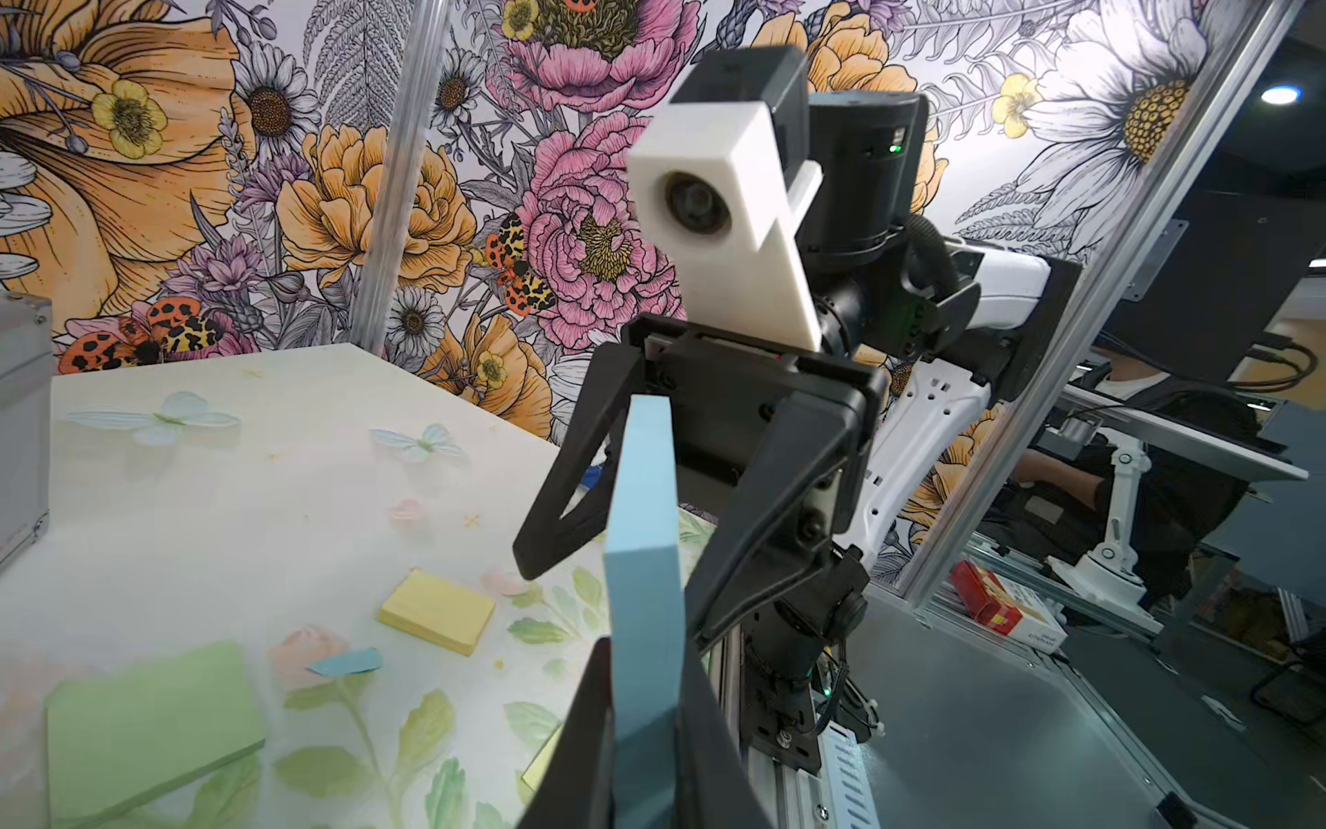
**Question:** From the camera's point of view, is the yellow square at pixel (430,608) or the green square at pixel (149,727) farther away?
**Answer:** yellow square

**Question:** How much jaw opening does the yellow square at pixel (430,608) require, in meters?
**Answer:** 0.05

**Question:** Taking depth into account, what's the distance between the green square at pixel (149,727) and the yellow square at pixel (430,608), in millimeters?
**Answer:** 158

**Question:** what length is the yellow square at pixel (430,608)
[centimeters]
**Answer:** 8

